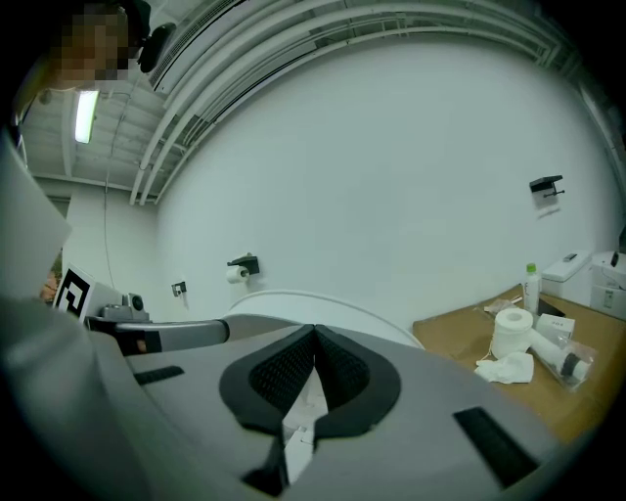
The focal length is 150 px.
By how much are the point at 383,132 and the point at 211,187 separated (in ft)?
4.116

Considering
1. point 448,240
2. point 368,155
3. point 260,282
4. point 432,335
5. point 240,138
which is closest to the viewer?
point 432,335

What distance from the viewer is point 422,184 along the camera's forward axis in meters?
0.501

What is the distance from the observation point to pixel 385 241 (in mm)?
564

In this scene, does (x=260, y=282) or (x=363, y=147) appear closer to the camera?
(x=363, y=147)

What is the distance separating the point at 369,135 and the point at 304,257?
2.193 ft

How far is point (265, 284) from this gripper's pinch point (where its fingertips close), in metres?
0.745

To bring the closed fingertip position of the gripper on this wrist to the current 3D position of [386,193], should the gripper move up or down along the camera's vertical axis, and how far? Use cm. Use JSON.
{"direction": "up", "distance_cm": 29.6}

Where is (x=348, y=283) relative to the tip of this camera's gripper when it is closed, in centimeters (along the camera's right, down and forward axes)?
(15.1, 8.4, 51.3)

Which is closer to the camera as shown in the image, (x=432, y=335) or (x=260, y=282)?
(x=432, y=335)

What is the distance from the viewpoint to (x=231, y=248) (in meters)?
0.894

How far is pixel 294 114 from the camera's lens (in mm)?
724

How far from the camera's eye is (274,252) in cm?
76.3

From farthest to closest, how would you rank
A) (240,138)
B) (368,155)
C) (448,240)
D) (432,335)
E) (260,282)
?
(240,138) > (260,282) > (368,155) > (448,240) > (432,335)

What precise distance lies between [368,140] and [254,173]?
0.674 m

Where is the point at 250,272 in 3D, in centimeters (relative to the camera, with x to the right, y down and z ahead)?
(-36.9, 12.1, 80.3)

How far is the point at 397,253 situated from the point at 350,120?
69.9 centimetres

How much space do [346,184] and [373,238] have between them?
267 millimetres

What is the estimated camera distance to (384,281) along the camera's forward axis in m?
0.564

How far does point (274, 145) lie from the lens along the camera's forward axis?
77.3 cm

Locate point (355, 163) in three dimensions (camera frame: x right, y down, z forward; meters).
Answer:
(0.183, -0.399, 0.603)

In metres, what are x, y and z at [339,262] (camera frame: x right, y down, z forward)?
(0.107, 0.049, 0.635)

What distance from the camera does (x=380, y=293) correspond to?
57.0 centimetres

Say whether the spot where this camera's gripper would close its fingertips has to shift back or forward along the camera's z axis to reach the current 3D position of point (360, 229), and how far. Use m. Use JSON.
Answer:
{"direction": "forward", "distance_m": 0.495}

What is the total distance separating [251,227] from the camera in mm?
824

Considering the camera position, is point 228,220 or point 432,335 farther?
point 228,220

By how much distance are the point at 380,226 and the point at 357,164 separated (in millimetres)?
302
